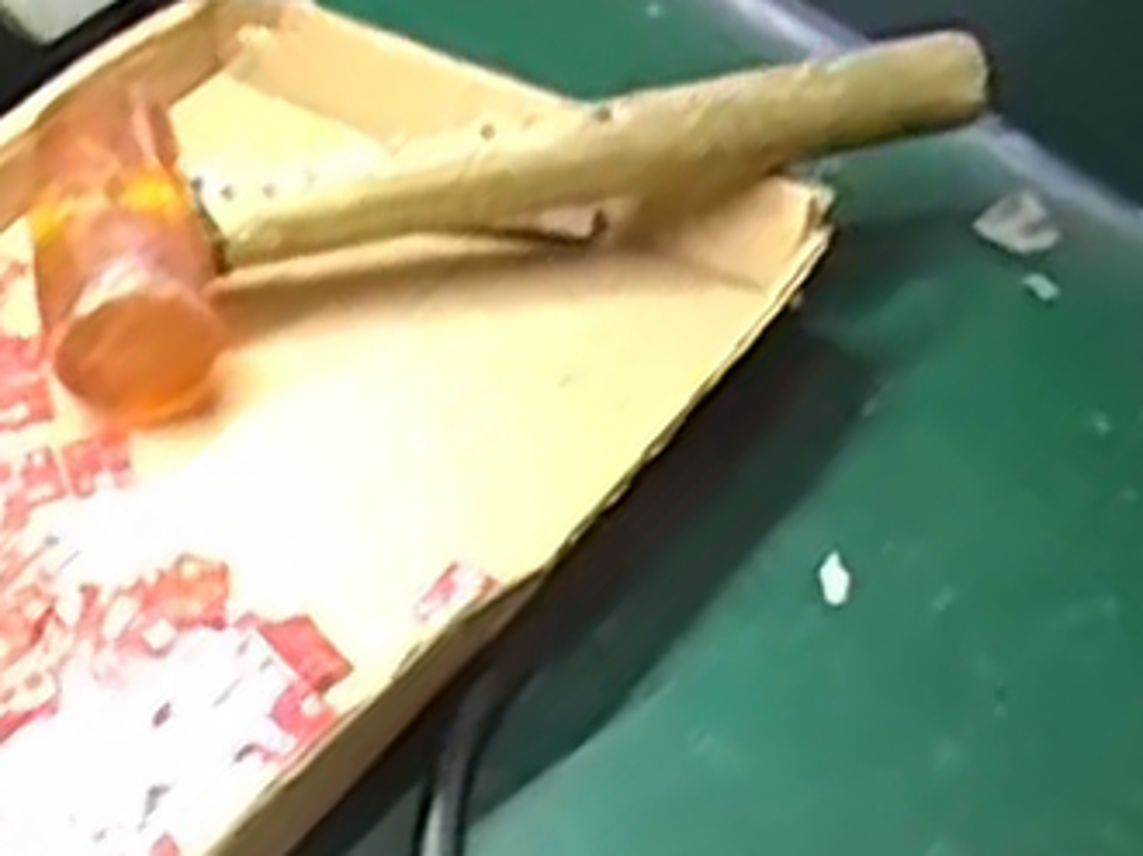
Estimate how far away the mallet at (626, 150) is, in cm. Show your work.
Endpoints: (35, 163), (986, 108)
Actual span ~ 28.1 cm
Apparent span = sqrt((986 - 35)**2 + (163 - 108)**2) = 953 px
Focal length ~ 2120 px
Distance from the camera = focal length * actual span / apparent span = 2120 * 28.1 / 953 = 62.5 cm
